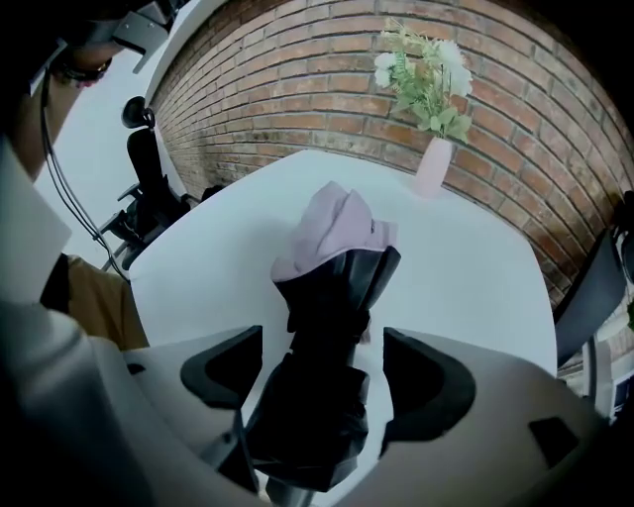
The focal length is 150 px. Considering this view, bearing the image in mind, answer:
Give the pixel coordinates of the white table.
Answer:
[475,268]

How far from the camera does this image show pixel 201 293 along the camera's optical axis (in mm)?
157

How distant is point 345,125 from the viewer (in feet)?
1.17

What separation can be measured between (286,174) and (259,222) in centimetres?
18.0

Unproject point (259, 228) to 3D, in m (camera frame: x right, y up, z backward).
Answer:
(-0.093, 0.040, -0.226)

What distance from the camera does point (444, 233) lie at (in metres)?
0.22

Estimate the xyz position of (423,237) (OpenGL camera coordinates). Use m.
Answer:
(0.173, 0.027, -0.215)

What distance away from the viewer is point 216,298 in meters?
0.15

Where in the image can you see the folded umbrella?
(332, 298)

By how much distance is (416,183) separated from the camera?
11.40 inches

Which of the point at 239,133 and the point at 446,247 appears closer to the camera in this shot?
the point at 446,247

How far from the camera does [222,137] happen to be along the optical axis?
63.1cm

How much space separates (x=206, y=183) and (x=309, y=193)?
142.5 cm

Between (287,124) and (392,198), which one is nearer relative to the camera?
(392,198)

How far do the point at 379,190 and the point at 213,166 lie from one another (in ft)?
3.91

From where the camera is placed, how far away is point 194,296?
15.4cm

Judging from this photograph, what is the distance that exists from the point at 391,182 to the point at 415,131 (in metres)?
0.16

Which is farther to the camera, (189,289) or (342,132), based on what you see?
(342,132)

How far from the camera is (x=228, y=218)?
243 mm
